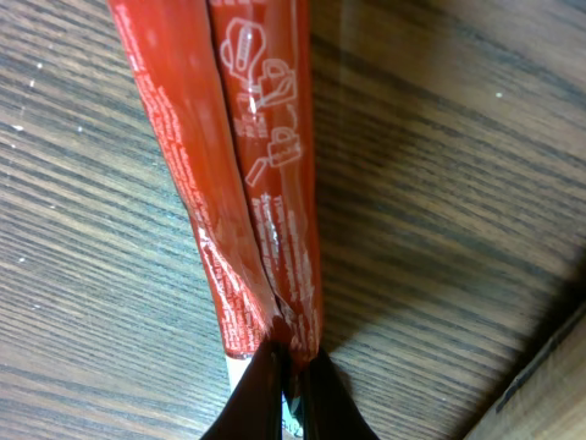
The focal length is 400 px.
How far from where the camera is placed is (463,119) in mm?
64

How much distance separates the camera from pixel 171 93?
2.56 inches

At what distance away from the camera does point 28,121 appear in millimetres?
77

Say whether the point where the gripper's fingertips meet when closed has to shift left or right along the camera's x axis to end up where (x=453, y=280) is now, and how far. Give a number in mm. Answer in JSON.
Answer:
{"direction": "right", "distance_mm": 33}

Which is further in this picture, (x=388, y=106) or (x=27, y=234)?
(x=27, y=234)

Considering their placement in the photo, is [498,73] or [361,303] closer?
[498,73]

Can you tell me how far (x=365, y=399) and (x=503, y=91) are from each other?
0.084 meters

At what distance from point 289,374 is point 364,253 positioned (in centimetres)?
3.3

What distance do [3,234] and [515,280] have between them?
0.382 ft

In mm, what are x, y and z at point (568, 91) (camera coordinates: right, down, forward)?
(42, -20, 60)

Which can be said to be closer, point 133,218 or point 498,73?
point 498,73

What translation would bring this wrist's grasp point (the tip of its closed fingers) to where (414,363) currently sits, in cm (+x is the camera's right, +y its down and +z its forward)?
(2.9, 0.1, 0.2)

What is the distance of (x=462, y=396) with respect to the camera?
3.98 inches

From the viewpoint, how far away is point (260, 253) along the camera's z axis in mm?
78

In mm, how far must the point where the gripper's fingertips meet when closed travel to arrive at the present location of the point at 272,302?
21

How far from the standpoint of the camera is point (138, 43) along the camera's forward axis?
0.205ft

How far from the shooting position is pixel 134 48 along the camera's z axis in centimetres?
6.3

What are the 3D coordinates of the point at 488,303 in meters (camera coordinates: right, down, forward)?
(0.042, 0.018, 0.084)

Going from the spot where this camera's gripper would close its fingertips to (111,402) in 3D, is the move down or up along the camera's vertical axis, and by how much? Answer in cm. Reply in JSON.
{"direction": "down", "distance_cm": 2.5}

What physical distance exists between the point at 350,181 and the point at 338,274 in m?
0.022

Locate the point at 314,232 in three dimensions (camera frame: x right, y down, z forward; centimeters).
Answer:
(0.4, 0.3, 7.9)

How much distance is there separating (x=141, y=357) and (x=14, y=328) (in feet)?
0.127

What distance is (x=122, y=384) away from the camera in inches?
4.81

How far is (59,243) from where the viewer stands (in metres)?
0.094

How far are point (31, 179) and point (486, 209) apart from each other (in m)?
0.093
